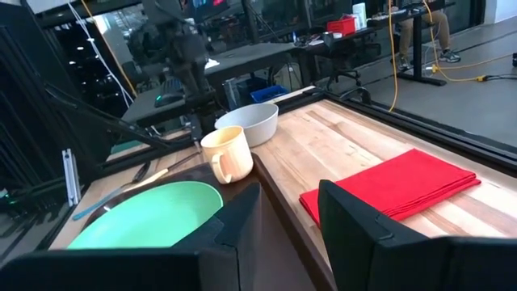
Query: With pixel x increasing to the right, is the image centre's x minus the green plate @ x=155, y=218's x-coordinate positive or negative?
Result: Positive
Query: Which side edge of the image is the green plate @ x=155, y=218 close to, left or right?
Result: Left
